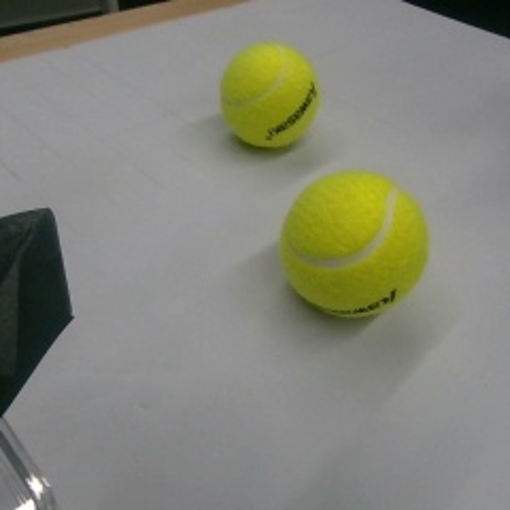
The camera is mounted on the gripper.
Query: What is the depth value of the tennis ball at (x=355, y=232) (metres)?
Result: 0.185
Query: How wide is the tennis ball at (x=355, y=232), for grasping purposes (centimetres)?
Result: 6.2
